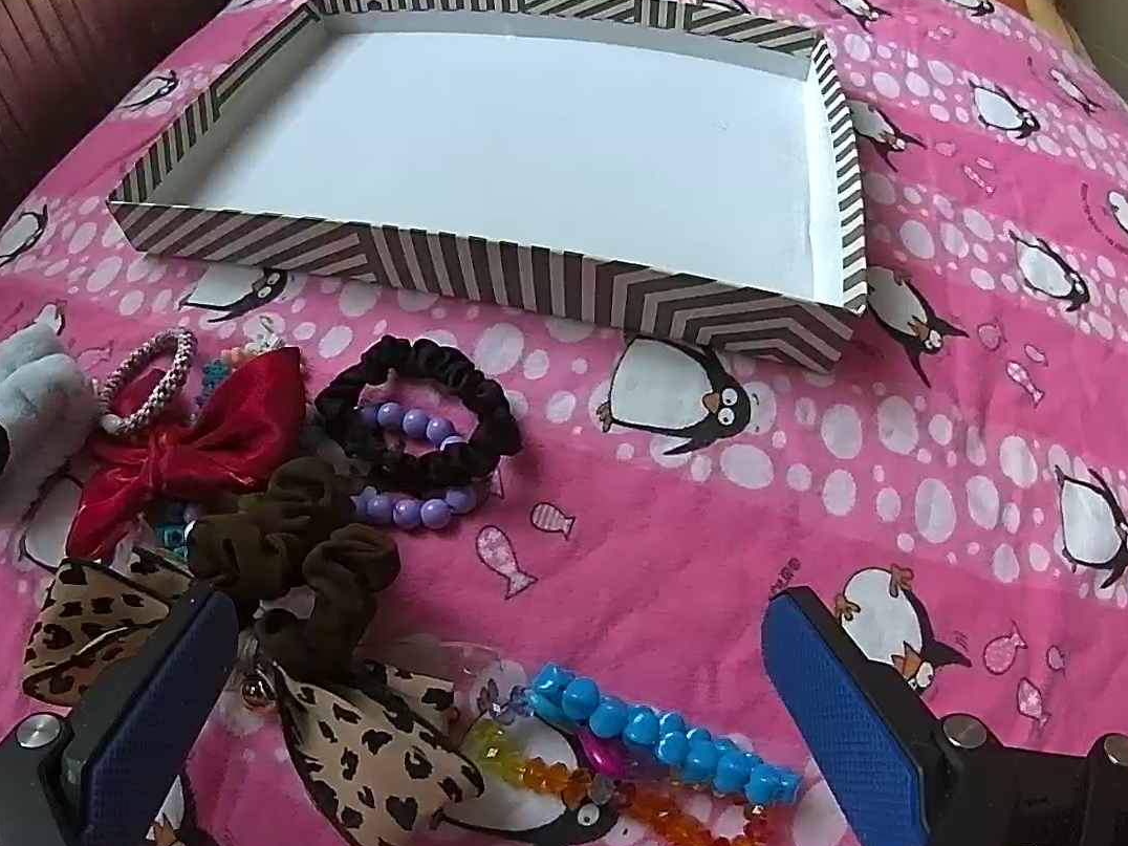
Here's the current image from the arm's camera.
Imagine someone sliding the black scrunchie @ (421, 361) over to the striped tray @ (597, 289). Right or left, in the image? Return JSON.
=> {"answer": "right"}
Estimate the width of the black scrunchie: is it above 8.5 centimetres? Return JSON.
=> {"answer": false}
